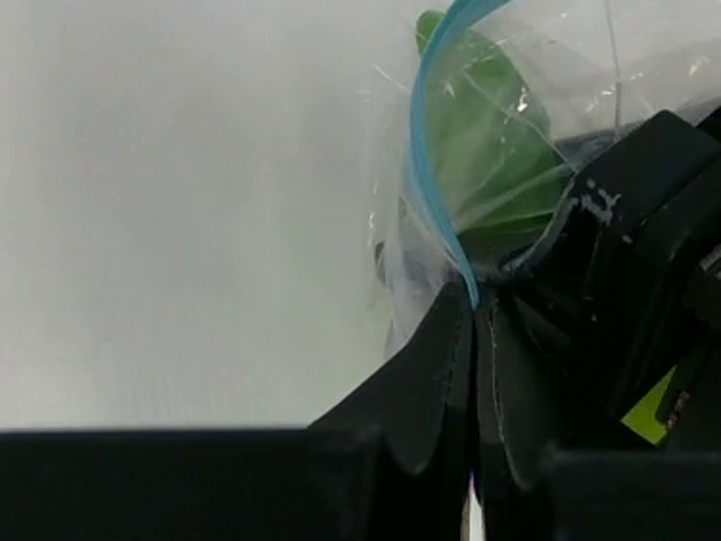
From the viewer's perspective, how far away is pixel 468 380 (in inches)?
3.76

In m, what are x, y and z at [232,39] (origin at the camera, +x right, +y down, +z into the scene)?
(-0.051, -0.094, 0.306)

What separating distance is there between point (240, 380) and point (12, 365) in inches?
3.00

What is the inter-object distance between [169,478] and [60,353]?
0.264 metres

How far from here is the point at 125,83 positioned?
11.58 inches

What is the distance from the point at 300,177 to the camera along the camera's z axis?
0.308 meters

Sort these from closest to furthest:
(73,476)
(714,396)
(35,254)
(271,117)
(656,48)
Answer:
(73,476) < (714,396) < (35,254) < (271,117) < (656,48)

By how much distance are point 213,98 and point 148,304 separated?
8.3cm

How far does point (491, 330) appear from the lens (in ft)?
0.374

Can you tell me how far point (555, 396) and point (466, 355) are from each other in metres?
0.018

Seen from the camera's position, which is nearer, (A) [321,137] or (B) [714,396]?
(B) [714,396]

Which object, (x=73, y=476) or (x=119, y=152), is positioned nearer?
(x=73, y=476)

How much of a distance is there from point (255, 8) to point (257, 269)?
10.7 cm

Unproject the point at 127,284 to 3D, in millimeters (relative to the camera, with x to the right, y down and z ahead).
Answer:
(-84, 5, 288)

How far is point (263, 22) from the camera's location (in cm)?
31.0

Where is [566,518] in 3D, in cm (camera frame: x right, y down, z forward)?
(0.9, 1.1, 3.2)

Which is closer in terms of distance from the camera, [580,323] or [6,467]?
[6,467]

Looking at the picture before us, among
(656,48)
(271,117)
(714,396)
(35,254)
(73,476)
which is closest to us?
(73,476)

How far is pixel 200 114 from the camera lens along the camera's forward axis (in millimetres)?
300

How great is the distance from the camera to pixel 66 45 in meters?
0.289

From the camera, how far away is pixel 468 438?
83 mm

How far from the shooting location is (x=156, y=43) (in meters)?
0.298
